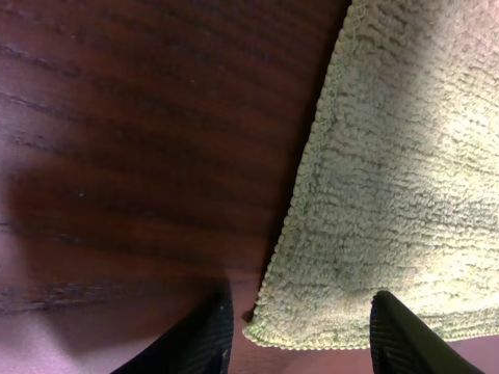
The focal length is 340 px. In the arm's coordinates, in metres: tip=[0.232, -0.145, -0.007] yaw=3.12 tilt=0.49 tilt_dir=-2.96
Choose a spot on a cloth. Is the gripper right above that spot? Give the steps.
Cloth: pixel (461, 178)
Where the gripper would land: (281, 290)
Gap right in the image ≈ 0.070 m
Gap up in the image ≈ 0.026 m
Image right, in the arm's axes = (cos(yaw), sin(yaw)) = (cos(3.12), sin(3.12)) = (-1.000, 0.022)
Image up, in the arm's axes = (-sin(yaw), cos(yaw)) = (-0.022, -1.000)
Move = gap right × image right + gap up × image up = 0.070 × (-1.000, 0.022) + 0.026 × (-0.022, -1.000) = (-0.071, -0.024) m
Goal = tip + move = (0.232, -0.145) + (-0.071, -0.024) = (0.161, -0.169) m
Length of the move = √((-0.071)² + (-0.024)²) = 0.075 m
Lined up (within 0.02 m)? 0.075 ≥ 0.02, so no
